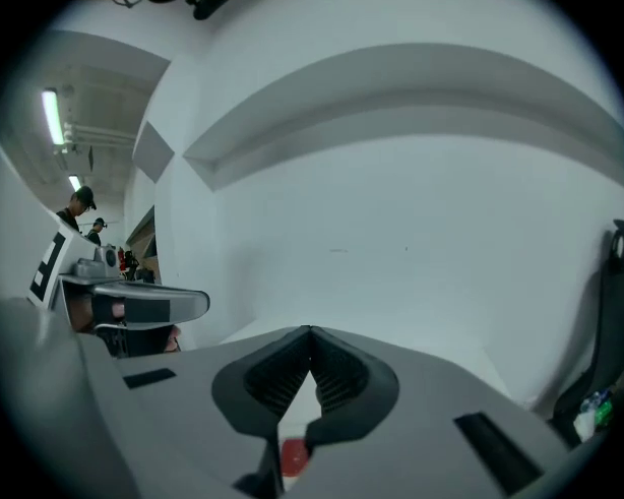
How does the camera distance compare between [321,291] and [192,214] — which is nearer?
[321,291]

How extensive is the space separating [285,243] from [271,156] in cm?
30.7

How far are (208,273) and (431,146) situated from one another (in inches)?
36.27

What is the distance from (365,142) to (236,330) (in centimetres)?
90.8

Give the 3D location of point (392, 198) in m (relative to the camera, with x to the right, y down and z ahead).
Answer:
(0.198, -0.125, 0.340)

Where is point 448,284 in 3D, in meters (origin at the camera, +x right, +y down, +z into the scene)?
(0.338, 0.086, 0.299)

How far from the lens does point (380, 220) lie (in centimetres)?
35.8

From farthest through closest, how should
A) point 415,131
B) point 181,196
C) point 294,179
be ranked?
point 181,196, point 294,179, point 415,131

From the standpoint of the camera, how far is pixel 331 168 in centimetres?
39.4

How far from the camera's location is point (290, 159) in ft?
1.458

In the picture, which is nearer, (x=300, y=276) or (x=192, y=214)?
(x=300, y=276)

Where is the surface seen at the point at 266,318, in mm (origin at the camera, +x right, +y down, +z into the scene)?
(-177, 269, 557)

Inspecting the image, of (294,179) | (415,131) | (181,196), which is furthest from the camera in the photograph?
(181,196)

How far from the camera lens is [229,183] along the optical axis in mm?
577

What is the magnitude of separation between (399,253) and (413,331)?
223 millimetres

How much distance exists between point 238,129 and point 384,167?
50.4cm

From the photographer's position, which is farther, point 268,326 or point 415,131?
point 268,326

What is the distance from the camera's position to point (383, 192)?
347mm

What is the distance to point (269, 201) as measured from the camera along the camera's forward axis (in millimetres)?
493

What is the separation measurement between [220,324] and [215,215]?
1.731 feet

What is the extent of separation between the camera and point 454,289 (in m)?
0.293

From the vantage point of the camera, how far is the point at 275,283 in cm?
51.7

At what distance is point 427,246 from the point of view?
31.7 centimetres
